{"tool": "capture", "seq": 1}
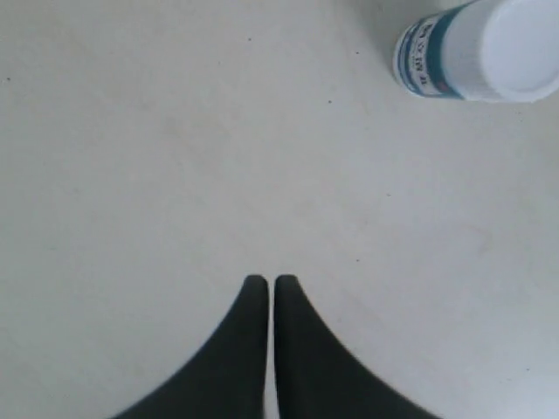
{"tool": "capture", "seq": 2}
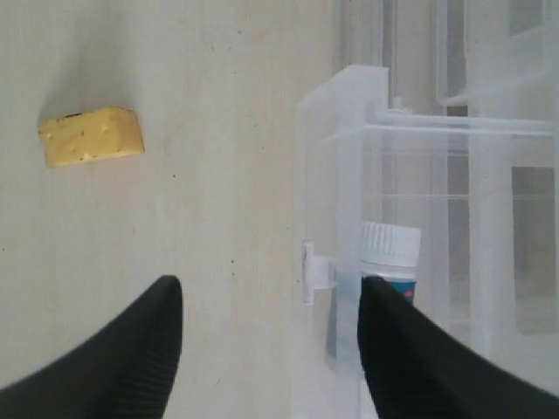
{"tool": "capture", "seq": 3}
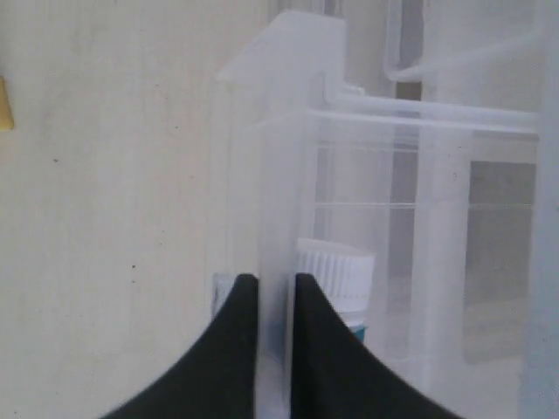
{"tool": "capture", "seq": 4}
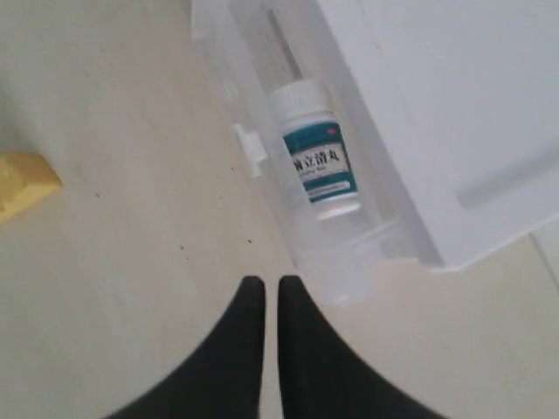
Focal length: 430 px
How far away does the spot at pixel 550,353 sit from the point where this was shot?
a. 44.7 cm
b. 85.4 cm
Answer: a
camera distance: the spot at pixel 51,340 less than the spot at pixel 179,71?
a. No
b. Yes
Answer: b
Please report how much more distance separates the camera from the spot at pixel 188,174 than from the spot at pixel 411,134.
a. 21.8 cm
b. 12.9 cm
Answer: a
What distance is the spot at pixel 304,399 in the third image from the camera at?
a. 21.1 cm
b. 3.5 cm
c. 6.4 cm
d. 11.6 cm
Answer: c
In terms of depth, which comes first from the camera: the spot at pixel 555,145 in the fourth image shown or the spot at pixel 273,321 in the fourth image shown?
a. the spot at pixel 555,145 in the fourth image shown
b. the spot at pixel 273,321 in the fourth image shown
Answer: b
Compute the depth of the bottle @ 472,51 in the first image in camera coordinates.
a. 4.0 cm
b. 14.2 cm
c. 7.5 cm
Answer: b
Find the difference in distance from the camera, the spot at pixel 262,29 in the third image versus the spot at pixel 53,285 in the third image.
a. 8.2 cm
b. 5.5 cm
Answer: b
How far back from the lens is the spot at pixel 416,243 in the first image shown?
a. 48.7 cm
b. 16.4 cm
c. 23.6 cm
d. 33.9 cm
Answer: c
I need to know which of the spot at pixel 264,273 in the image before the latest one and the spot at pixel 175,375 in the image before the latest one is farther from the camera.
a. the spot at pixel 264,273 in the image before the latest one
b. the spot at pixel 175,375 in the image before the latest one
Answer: a
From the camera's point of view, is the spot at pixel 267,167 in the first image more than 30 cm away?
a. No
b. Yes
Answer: a
